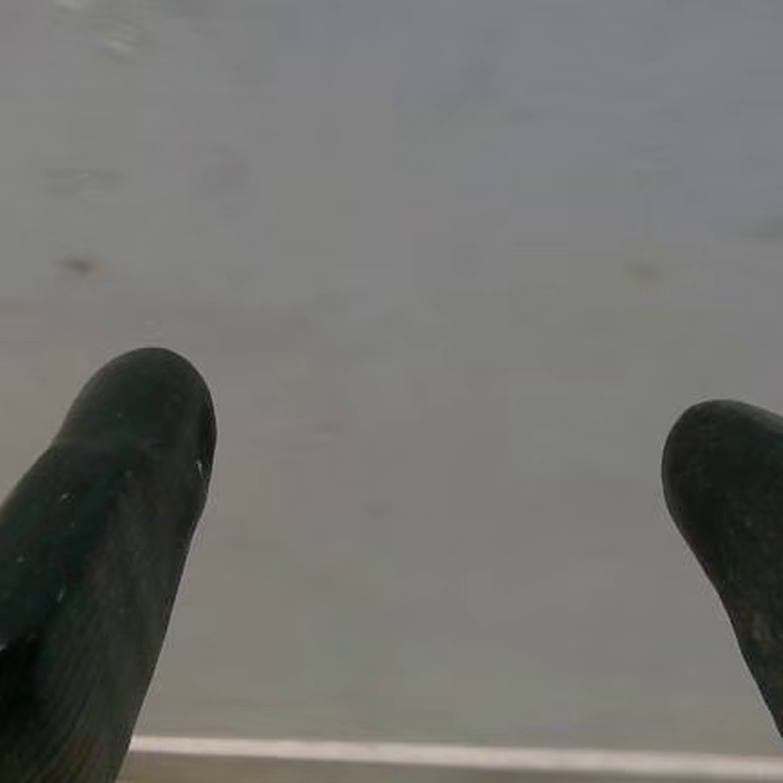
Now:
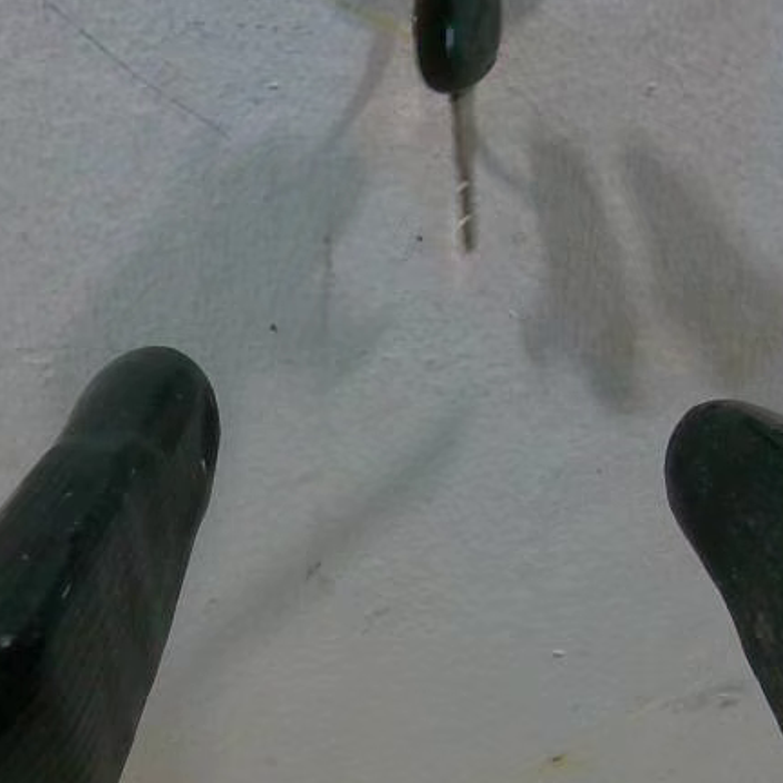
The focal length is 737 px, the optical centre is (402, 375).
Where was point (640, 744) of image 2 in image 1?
[691, 288]
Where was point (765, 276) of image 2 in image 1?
out of view
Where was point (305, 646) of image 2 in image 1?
[451, 166]
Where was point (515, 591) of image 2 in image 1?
[604, 137]
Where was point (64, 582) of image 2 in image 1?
on the gripper
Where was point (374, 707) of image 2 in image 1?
[495, 225]
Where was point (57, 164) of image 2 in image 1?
out of view
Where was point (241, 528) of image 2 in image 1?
[415, 61]
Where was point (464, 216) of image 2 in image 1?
out of view
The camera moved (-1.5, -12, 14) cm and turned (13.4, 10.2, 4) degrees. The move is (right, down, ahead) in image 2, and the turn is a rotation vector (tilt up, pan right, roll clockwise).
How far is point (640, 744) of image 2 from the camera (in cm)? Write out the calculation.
In image 1: (691, 288)
Lens distortion: small
With the camera's turn undone = (691, 288) rotated by (-13.4, -10.2, -4) degrees = (547, 447)
Disparity in y = 447 - 744 = -297 px
Pixels from centre = 447 - 375 = 72 px
Depth = (focal length × move down - pixels from centre × move ahead) / disparity = (737 × (-12) - 72 × 14) / (-297) = (-8844 - 1008) / (-297) = -9852 / (-297) = 33.2 cm
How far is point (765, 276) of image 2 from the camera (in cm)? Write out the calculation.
In image 1: out of view, so can't triangulate
Depth ≈ 24.9 cm
